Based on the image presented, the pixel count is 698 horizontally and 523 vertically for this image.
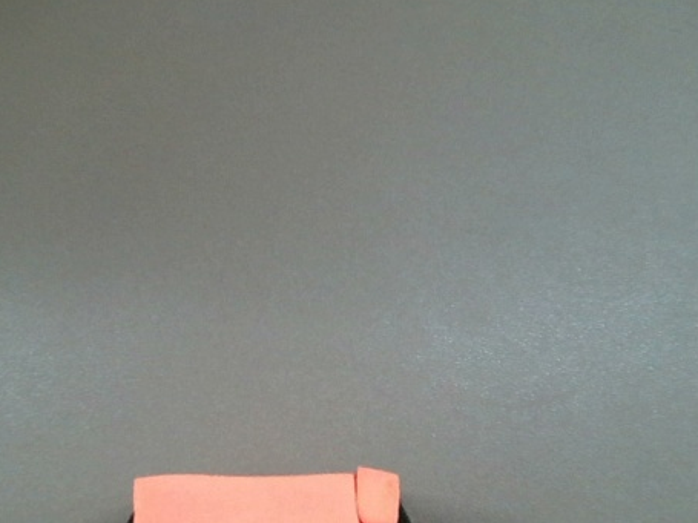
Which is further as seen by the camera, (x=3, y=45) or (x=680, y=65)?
(x=680, y=65)

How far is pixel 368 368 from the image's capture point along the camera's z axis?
209 millimetres

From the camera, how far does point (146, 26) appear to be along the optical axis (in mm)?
253

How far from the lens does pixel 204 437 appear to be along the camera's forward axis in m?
0.20

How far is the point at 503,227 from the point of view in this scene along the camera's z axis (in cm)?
23.5

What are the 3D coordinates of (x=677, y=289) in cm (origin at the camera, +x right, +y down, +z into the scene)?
(12.4, 1.1, 23.2)

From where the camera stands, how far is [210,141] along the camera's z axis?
23.6 centimetres

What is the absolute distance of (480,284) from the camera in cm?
22.5

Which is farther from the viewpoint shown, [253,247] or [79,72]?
[79,72]

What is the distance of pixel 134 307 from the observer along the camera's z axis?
0.21m

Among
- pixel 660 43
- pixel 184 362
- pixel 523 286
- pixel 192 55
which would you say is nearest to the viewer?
pixel 184 362

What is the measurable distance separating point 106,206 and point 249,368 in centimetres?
8.4

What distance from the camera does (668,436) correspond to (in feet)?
0.69

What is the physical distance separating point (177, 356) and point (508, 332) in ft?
0.39

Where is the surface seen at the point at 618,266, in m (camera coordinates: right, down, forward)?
(0.103, 0.002, 0.233)

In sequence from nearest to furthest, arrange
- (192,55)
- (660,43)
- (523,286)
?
(523,286), (192,55), (660,43)

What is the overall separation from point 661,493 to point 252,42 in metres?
0.23

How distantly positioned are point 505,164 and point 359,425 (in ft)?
0.39

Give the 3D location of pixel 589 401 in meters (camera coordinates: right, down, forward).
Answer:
(0.085, 0.050, 0.213)

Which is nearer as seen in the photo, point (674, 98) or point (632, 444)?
point (632, 444)

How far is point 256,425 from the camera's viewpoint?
0.20 metres

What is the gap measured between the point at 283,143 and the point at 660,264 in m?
0.15

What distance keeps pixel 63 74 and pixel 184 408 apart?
14.8 cm
